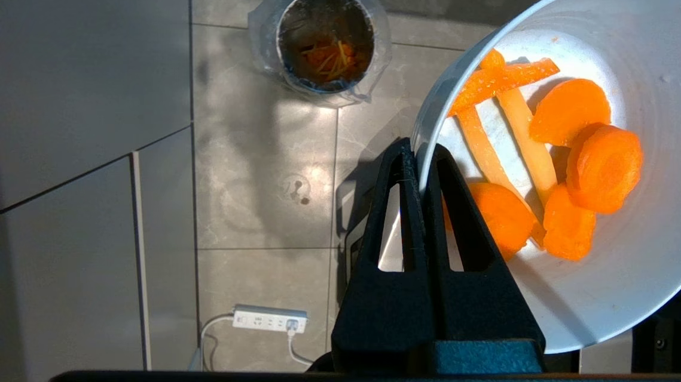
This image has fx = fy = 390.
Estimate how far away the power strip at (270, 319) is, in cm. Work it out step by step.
Actual size ≈ 20.8 cm
Endpoints: (233, 315), (306, 323)
Size in pixels = √((306 − 233)² + (323 − 315)²) = 73 px
Depth = focal length × actual size ÷ size in pixels = 390 × 20.8 ÷ 73 = 111.1 cm
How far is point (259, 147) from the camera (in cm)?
103.1
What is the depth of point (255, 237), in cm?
109.2
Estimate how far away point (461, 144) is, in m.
0.143
